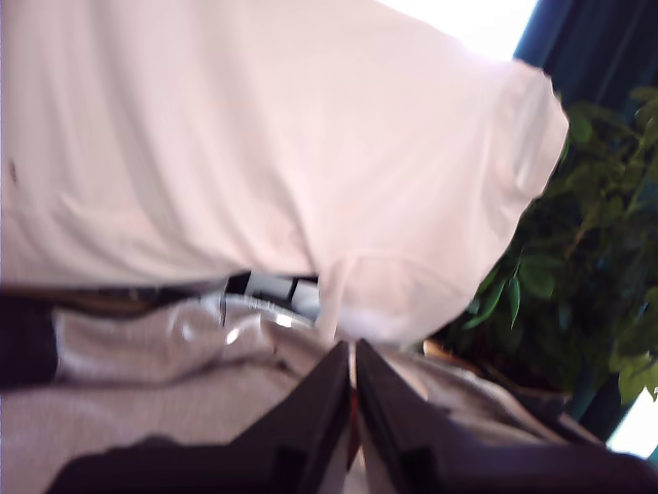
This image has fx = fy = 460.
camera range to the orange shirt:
orange shirt not found
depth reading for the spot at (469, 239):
557 mm
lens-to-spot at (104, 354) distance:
414 mm
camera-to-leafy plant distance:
657 mm
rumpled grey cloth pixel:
(133, 413)
